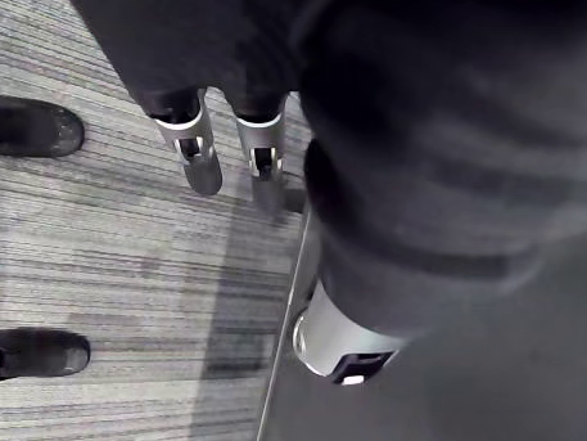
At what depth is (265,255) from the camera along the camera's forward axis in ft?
2.279

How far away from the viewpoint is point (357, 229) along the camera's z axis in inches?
2.45

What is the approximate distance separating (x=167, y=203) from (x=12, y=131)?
0.198 m

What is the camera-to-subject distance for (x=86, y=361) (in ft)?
1.919

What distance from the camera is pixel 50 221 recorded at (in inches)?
21.40

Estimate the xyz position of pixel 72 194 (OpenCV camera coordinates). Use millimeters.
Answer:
(-297, -32, 549)

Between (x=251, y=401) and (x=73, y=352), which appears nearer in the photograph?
(x=73, y=352)

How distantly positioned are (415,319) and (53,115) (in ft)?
1.865

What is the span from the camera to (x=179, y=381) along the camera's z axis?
66.6cm

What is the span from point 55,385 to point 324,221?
0.677 metres

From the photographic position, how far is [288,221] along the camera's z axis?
70.4 centimetres

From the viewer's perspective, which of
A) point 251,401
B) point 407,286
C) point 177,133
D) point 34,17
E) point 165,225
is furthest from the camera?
point 251,401

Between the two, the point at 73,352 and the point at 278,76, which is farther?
the point at 73,352

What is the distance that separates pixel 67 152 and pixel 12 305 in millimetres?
222

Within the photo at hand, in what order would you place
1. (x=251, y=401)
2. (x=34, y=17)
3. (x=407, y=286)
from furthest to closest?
(x=251, y=401)
(x=34, y=17)
(x=407, y=286)

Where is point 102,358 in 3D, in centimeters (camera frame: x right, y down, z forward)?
(-29.6, 21.5, 60.4)

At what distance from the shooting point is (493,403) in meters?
0.207

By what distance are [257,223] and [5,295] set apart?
1.197 ft

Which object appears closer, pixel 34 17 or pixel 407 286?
pixel 407 286

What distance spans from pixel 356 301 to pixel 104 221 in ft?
1.876

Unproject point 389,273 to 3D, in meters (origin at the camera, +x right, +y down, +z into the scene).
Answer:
(0.017, 0.009, 0.064)

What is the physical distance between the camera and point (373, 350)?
0.079 metres

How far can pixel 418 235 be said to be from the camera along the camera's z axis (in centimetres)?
5.9
